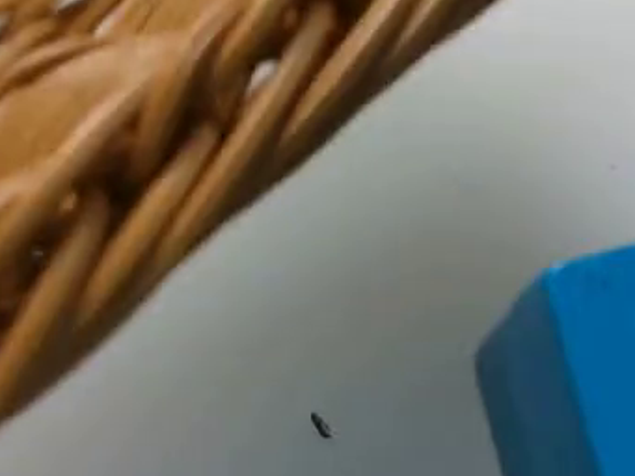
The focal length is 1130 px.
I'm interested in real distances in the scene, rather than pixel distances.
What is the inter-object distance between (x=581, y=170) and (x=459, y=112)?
3.3 cm

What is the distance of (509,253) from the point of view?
268mm

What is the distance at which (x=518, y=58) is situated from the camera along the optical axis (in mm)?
280

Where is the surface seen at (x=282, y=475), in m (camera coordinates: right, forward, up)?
(-0.008, 0.255, -0.054)

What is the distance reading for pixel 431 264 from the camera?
10.52 inches

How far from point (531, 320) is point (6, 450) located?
0.599ft

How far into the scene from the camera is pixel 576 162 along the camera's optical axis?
274 millimetres

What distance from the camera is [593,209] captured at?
271mm

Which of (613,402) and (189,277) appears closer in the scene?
(613,402)

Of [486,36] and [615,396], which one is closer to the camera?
[615,396]

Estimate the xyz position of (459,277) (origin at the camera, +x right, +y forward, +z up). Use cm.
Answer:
(3.3, 26.7, -0.9)

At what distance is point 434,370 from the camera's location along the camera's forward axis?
262 millimetres

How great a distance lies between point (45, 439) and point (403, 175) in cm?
10.2

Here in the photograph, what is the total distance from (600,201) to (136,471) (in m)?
0.126

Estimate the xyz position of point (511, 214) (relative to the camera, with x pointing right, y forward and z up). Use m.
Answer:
(0.046, 0.270, 0.006)

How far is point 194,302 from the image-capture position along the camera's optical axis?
0.868 feet

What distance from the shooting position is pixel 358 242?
0.268m

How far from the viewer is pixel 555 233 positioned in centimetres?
27.0

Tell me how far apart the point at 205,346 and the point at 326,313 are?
0.029 meters

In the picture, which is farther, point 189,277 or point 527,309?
point 189,277
